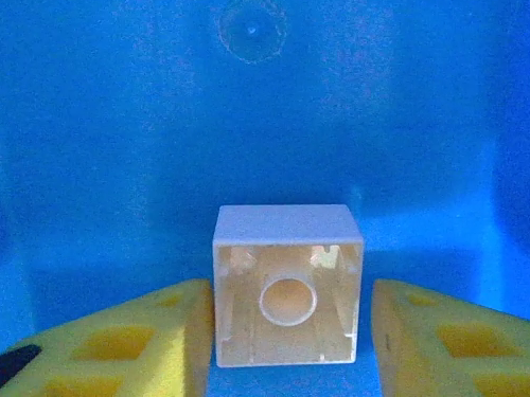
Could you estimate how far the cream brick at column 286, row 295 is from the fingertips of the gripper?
around 6 millimetres
